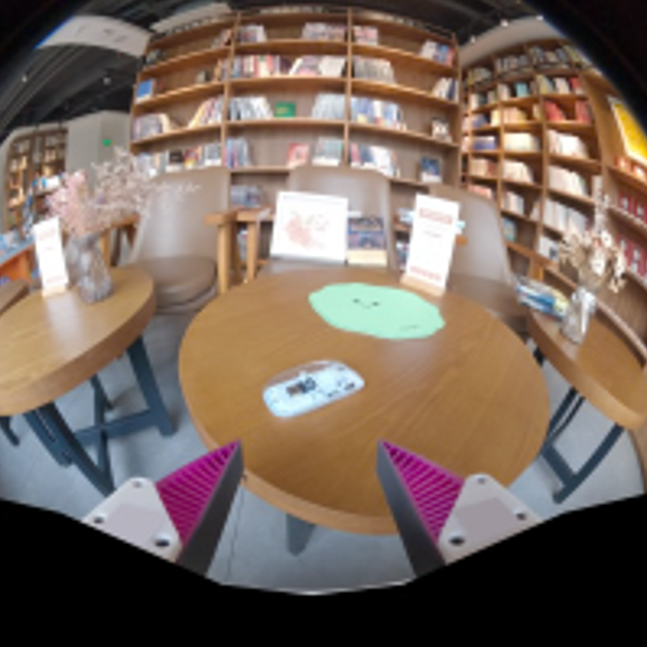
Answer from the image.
Q: When you look at this photo, can you tell me which of the two, the pale mat seen at (x=378, y=313) or the round wooden desk seen at (x=437, y=382), is positioned farther away from the camera that took it?
A: The pale mat
Q: When you look at this photo, can you tell me which of the two, the spot at (x=515, y=430) or the spot at (x=443, y=170), is positioned farther away from the camera that took it?
A: The spot at (x=443, y=170)
Q: When you look at this photo, can you tell me which of the two, the spot at (x=378, y=495) or the spot at (x=372, y=128), is positioned farther away from the camera that took it?
A: The spot at (x=372, y=128)
Q: When you look at this photo, can you tell me which of the two, the spot at (x=463, y=183) or the spot at (x=99, y=463), is positioned farther away from the camera that took it?
A: The spot at (x=463, y=183)
